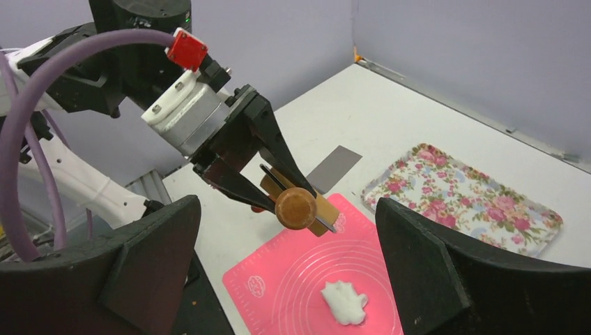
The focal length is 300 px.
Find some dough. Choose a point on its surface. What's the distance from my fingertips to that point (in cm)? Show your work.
Where the fingertips would meet: pixel (287, 204), depth: about 14.9 cm
Dough: pixel (348, 303), depth: about 49.2 cm
Ahead = object depth - fingertip depth = 49.2 - 14.9 = 34.3 cm
Right of the fingertips: about 9.3 cm
Down from the fingertips: about 20.4 cm
Total distance = sqrt(ahead^2 + right^2 + down^2) = sqrt(34.3^2 + 9.3^2 + 20.4^2) = 41.0 cm
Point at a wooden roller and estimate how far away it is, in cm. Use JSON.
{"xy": [327, 212], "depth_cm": 29.3}
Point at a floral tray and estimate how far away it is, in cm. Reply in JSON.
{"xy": [429, 181], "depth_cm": 62.9}
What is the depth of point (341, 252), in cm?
57.4
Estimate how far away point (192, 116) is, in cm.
18.0
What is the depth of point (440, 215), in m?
0.57
